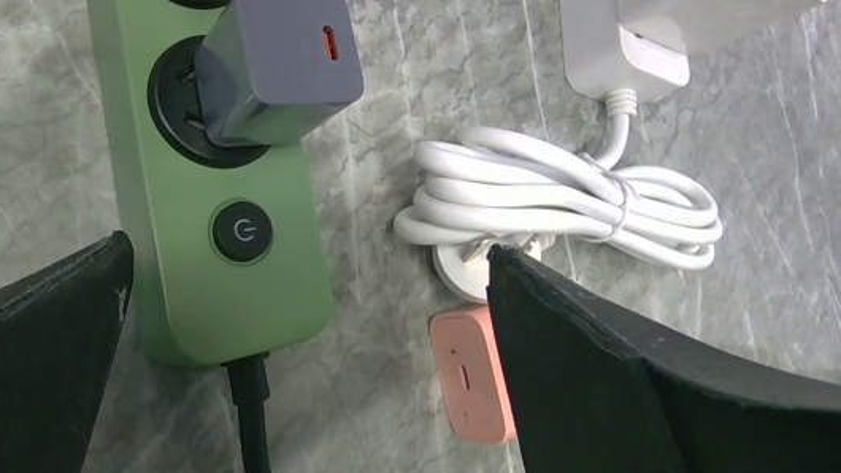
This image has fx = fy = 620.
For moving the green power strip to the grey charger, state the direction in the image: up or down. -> up
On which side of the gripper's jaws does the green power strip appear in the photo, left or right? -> left
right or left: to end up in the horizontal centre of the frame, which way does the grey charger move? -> right
